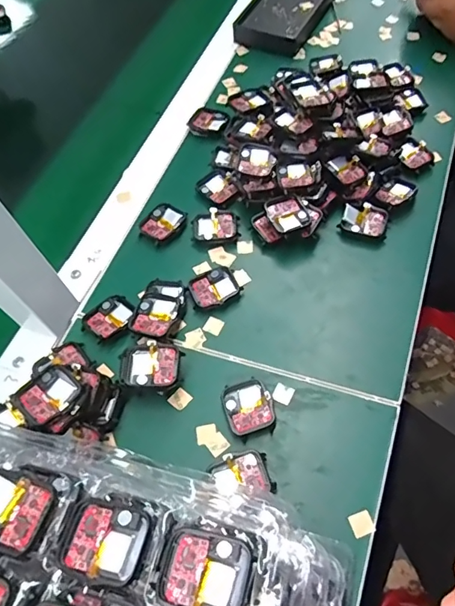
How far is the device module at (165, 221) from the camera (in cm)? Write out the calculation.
Edges: (173, 206), (153, 241)
Real size ≈ 4.1 cm
Apparent size = √((173 − 153)² + (241 − 206)²) = 40 px
Focal length ≈ 460 px
Distance = focal length × real size / apparent size = 460 × 4.1 / 40 = 47.1 cm
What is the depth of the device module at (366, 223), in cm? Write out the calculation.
Edges: (342, 213), (387, 226)
Real size ≈ 4.6 cm
Apparent size = √((387 − 342)² + (226 − 213)²) = 47 px
Distance = focal length × real size / apparent size = 460 × 4.6 / 47 = 45.0 cm
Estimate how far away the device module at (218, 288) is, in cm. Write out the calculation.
Edges: (192, 299), (236, 280)
Real size ≈ 4.5 cm
Apparent size = √((236 − 192)² + (299 − 280)²) = 48 px
Distance = focal length × real size / apparent size = 460 × 4.5 / 48 = 43.1 cm
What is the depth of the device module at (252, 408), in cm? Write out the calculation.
Edges: (242, 382), (257, 432)
Real size ≈ 4.2 cm
Apparent size = √((257 − 242)² + (432 − 382)²) = 52 px
Distance = focal length × real size / apparent size = 460 × 4.2 / 52 = 37.2 cm
